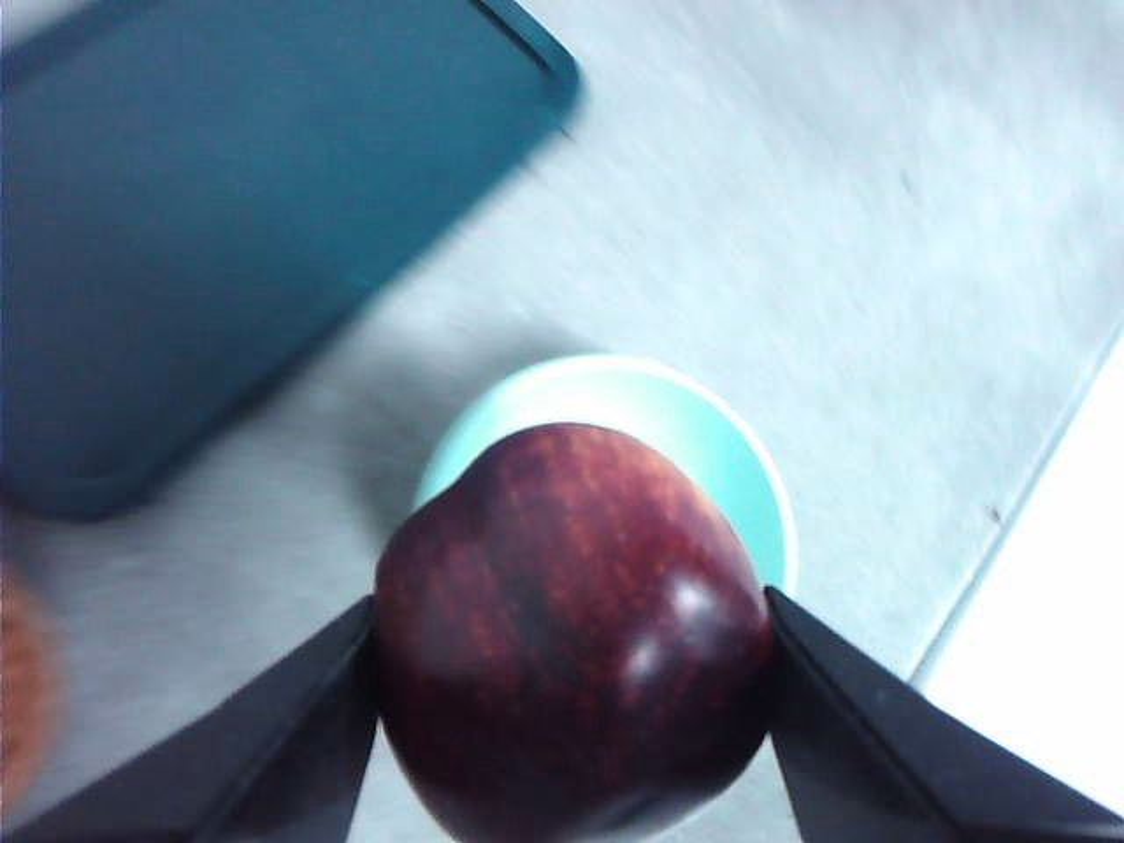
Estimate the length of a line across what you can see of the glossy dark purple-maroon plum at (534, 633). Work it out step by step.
Real size: about 5.2 cm
Edges: (376, 633), (770, 633)
Size in the image = 770 - 376 = 394 px
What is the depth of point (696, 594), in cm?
9.7
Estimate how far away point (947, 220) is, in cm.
38.0
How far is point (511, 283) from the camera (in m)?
0.32
